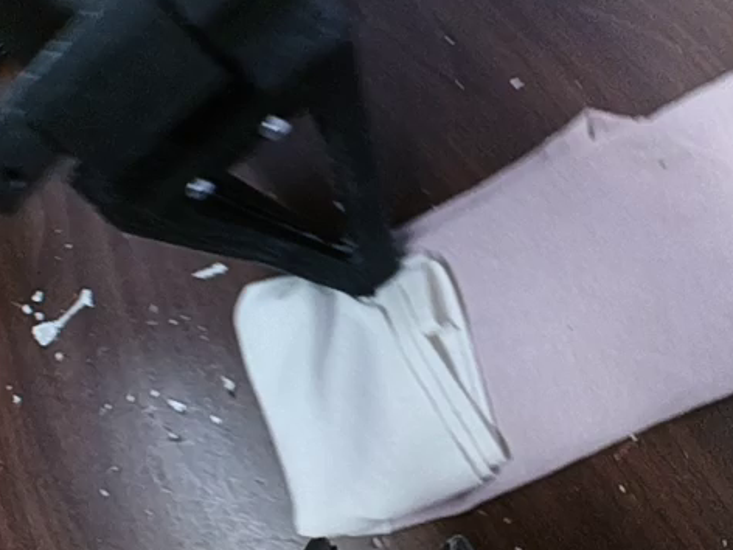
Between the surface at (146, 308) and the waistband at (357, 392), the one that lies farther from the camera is the surface at (146, 308).
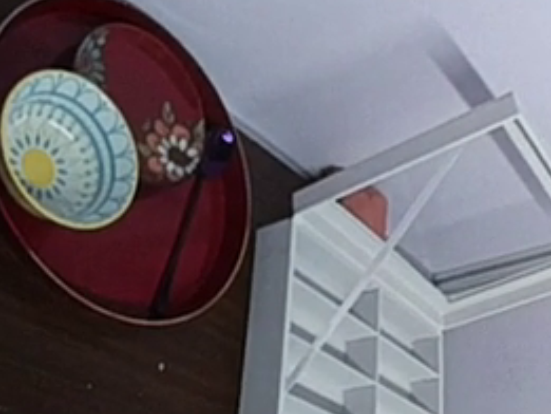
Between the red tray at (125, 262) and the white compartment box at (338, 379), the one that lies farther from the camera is the white compartment box.
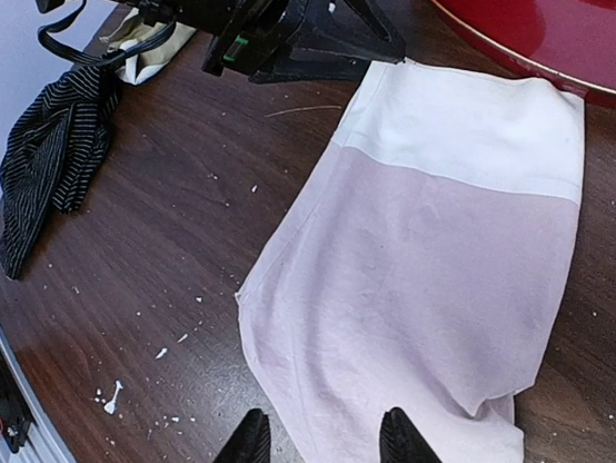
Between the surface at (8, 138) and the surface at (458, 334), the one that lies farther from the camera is the surface at (8, 138).
